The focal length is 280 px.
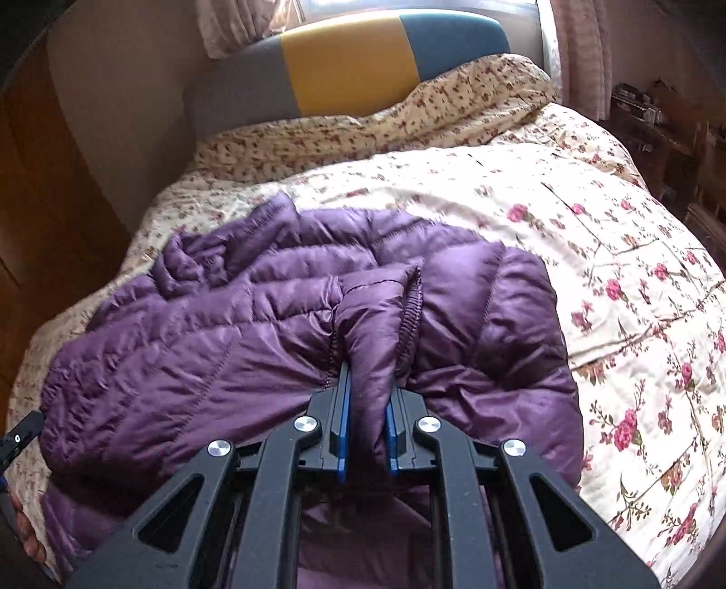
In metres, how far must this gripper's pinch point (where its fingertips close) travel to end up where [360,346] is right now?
0.025

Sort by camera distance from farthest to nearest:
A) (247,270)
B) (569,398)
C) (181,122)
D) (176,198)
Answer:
1. (181,122)
2. (176,198)
3. (247,270)
4. (569,398)

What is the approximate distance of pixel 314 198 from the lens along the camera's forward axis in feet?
1.374

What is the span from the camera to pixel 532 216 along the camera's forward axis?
0.751 ft

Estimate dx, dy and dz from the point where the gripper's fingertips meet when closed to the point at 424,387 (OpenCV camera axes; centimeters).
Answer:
(2.9, 0.3, 0.0)

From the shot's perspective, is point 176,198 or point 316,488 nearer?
point 316,488

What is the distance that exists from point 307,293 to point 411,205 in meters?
0.163

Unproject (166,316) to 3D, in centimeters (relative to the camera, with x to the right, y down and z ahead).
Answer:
(-16.4, 0.9, 19.5)

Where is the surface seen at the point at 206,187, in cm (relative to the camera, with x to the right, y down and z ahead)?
(-42.6, -32.1, 63.4)

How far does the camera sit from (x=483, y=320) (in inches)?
5.32

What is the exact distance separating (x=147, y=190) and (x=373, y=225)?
4.968 ft

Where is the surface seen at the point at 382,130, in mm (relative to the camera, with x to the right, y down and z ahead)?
(57, -472, 653)

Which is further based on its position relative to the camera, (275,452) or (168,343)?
(168,343)

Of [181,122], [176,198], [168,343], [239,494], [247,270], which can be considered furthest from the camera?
[181,122]

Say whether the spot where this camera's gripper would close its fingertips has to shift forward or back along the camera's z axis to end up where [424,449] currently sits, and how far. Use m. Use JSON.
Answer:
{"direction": "back", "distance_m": 0.060}

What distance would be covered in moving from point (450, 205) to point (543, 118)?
718mm

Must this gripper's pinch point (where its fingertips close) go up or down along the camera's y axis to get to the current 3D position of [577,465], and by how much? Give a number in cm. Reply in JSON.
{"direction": "down", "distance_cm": 3.4}

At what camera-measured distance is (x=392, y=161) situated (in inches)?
19.53

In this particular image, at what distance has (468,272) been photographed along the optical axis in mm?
154

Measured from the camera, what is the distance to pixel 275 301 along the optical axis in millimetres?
174

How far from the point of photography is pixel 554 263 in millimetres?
191

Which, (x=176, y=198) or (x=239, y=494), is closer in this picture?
(x=239, y=494)

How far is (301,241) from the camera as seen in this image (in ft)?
0.739

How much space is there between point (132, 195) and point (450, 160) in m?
1.585

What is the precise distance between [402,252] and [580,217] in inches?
8.39

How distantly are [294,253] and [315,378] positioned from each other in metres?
0.125

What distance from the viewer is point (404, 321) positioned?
0.428 ft
